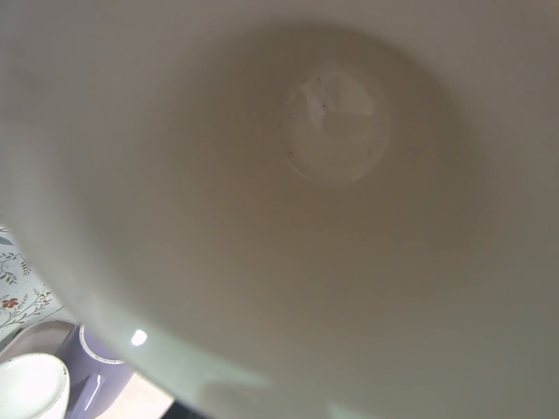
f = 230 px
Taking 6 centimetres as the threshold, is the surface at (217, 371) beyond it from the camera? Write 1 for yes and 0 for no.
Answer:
1
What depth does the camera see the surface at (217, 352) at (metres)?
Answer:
0.077
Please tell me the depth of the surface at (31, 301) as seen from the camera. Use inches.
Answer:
12.6
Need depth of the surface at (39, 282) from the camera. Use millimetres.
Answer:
344
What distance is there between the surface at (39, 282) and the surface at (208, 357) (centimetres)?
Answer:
43.2
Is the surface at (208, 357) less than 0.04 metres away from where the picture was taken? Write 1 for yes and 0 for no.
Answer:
0
